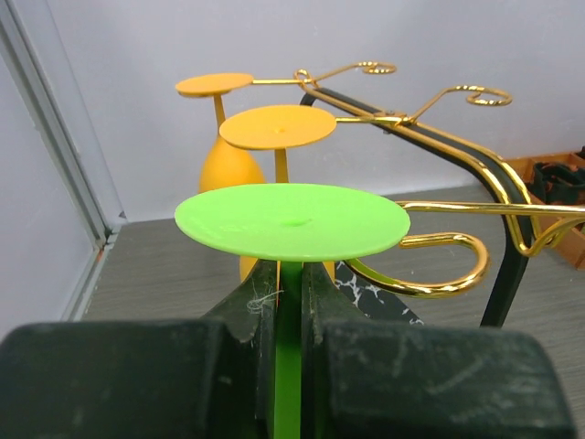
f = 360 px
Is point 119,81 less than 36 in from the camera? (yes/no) Yes
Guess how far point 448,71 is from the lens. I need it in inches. 23.7 in
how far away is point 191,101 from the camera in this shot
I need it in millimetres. 576 mm
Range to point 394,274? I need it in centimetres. 52.0 cm
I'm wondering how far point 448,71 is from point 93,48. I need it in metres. 0.559 m
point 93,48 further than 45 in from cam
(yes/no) No
